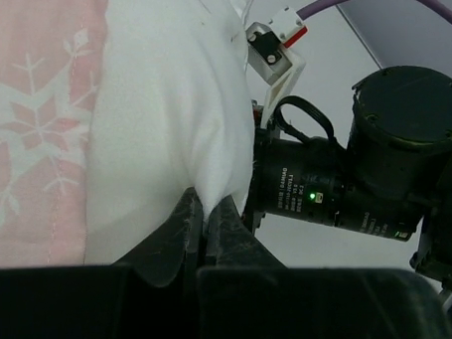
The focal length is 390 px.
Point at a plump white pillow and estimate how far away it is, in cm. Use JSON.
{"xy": [172, 121], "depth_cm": 16.2}
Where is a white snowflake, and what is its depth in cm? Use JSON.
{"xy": [36, 121], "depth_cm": 18.3}
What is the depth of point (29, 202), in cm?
17.6
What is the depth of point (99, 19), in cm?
18.5
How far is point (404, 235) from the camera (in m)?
0.248
